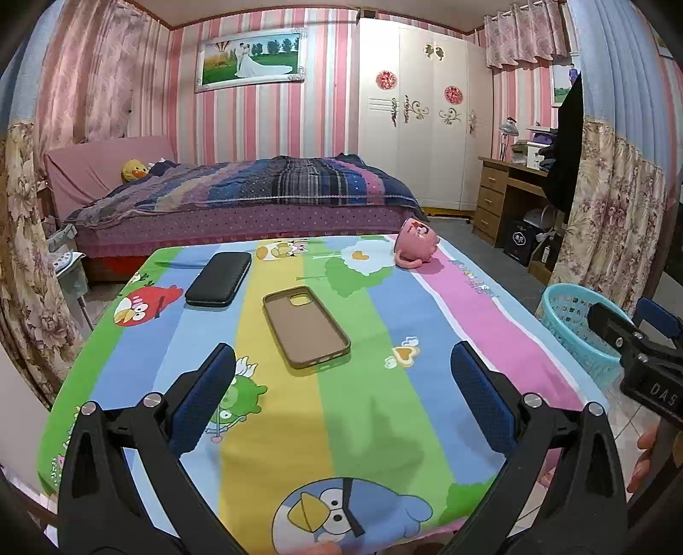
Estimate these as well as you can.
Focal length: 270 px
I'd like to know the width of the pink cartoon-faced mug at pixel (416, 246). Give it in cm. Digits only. 7.8
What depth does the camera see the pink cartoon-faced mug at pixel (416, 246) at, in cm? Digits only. 47.9
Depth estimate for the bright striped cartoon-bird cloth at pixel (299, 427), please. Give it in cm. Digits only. 20.7
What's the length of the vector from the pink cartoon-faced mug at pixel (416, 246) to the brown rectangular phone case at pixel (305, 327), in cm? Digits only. 26.6
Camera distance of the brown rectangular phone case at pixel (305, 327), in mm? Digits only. 329
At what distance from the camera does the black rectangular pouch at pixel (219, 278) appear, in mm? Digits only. 403
